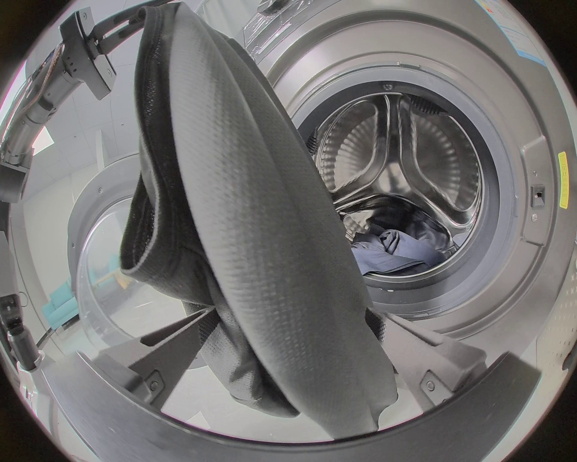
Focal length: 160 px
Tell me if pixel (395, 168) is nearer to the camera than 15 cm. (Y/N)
N

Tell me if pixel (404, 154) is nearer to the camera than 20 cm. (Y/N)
N

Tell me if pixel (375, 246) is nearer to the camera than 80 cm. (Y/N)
Y

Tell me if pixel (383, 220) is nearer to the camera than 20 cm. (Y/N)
N

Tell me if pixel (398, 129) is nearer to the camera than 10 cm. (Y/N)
N

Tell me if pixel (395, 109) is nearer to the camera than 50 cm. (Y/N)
Y

